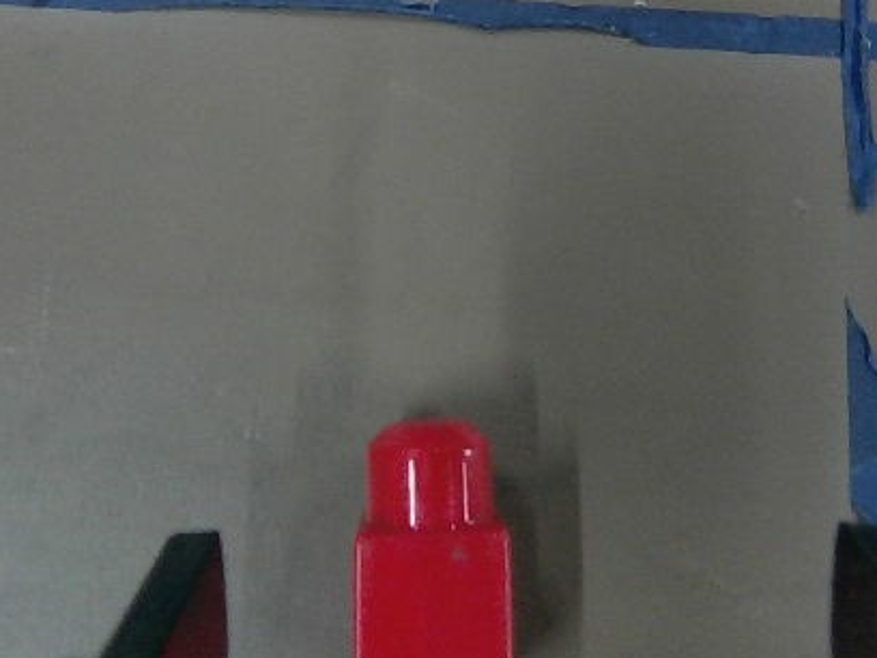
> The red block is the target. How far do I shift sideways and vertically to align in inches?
left 0.6 in, then down 0.8 in
